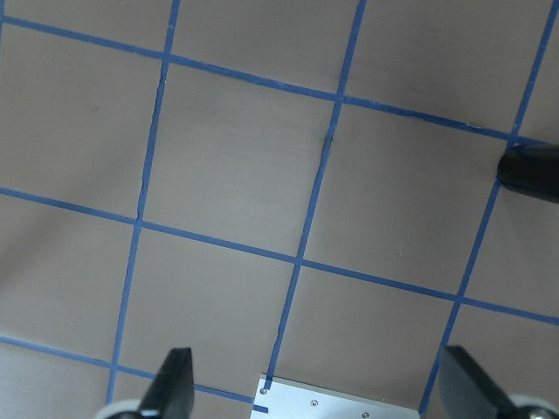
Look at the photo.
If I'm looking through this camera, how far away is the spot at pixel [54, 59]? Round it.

55 cm.

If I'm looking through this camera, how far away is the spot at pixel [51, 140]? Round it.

58 cm.

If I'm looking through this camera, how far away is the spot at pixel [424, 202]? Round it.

57 cm.

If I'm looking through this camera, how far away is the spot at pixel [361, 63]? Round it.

54 cm.

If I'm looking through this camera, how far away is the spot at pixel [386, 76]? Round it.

54 cm.

